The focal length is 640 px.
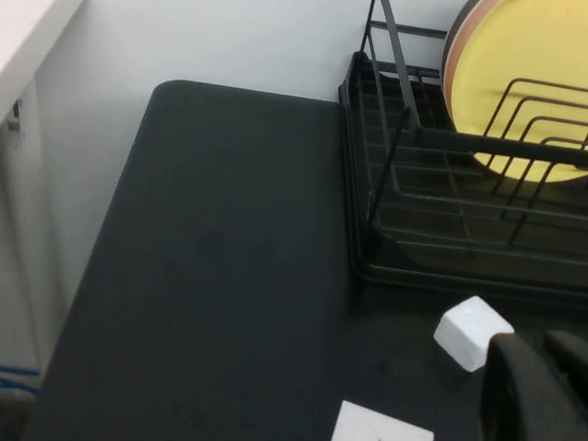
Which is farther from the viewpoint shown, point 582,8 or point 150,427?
point 582,8

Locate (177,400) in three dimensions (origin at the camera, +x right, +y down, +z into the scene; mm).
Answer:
(-70, 108, 385)

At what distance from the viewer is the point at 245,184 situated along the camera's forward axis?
566 mm

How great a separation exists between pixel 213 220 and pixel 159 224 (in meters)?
0.043

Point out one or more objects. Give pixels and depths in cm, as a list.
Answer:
- plate [550,83]: 57.8 cm
- white cube [471,332]: 42.3 cm

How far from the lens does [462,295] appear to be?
0.488m

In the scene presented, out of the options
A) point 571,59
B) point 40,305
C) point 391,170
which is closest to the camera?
point 391,170

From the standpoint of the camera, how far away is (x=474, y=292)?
488 millimetres

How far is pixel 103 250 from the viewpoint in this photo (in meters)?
0.476

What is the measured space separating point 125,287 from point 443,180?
30.1cm

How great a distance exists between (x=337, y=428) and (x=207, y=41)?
477 millimetres

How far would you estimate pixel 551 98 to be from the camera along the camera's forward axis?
0.588m

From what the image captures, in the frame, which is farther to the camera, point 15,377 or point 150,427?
point 15,377

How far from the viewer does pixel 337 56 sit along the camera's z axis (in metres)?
0.707

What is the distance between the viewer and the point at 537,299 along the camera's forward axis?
0.489 meters

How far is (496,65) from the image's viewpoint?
1.867ft

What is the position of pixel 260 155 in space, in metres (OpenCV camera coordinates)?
(-0.032, -0.061, 0.605)

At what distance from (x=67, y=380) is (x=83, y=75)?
439 millimetres
